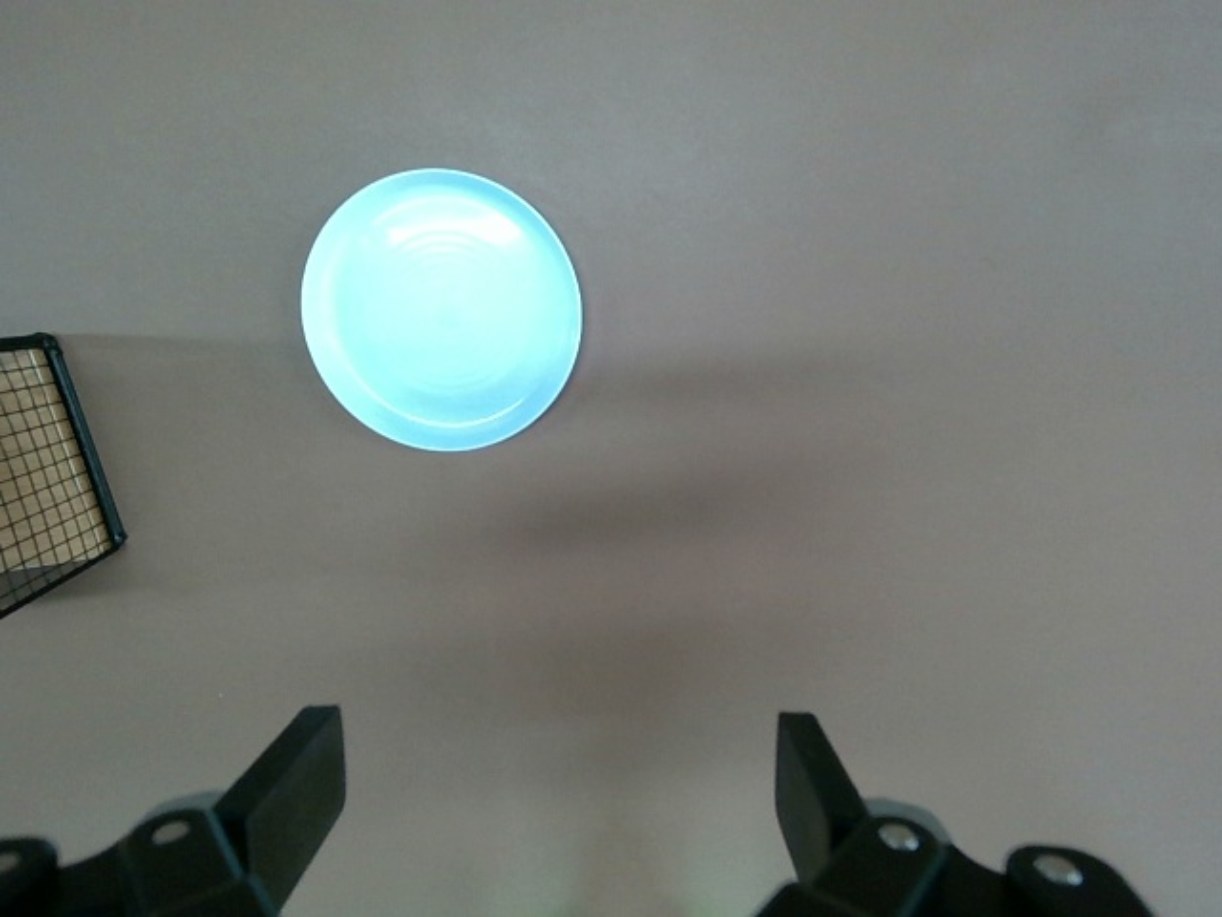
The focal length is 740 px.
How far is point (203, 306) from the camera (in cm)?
50.2
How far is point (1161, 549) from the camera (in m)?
0.571
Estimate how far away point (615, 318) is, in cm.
51.3
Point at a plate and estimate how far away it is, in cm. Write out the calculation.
Pixel: (440, 285)
Opposite edges: (442, 169), (442, 449)
Apparent size = 449 - 169 = 280 px
Physical size ≈ 18.7 cm
Distance from the camera = focal length × physical size / apparent size = 740 × 18.7 / 280 = 49.4 cm
